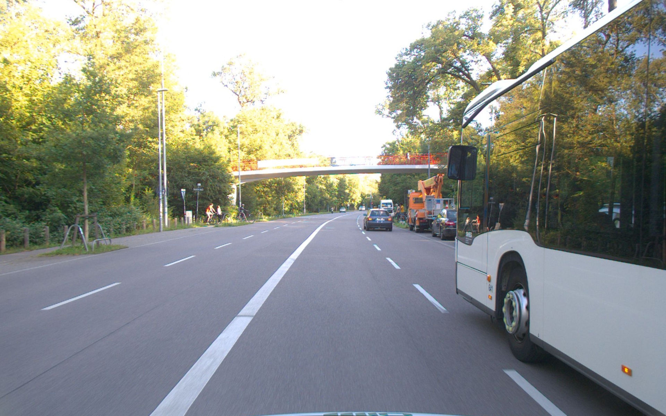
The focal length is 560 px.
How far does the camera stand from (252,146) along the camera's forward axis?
74.7m

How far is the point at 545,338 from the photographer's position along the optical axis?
199 inches

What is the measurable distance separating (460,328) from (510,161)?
7.55 feet

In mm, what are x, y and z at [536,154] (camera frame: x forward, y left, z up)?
(5531, -1950, 472)

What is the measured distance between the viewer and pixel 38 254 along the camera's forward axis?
61.6 ft

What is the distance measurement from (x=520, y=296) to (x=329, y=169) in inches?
2324

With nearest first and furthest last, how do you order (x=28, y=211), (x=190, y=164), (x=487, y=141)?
(x=487, y=141)
(x=28, y=211)
(x=190, y=164)

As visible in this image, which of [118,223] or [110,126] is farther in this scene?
[118,223]

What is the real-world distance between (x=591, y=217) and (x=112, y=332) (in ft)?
17.7

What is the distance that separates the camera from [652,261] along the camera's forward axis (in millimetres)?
3405

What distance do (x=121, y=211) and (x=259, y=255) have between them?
17581 millimetres

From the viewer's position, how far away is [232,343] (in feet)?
20.5

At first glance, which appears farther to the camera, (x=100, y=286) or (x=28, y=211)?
(x=28, y=211)

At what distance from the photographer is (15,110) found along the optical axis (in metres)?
23.8

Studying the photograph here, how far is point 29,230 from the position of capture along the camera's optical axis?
71.1ft

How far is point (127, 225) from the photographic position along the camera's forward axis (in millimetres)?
31049

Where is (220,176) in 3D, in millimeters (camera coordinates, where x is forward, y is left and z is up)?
(55656, 11743, 2682)

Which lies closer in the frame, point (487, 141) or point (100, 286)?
point (487, 141)

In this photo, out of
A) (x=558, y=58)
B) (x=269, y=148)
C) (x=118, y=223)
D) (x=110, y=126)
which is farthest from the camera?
(x=269, y=148)

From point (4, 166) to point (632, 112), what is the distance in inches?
988

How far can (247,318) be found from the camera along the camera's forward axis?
7.59 metres

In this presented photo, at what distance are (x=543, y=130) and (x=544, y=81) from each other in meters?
0.90

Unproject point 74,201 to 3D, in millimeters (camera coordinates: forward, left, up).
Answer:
(25151, 11865, 133)
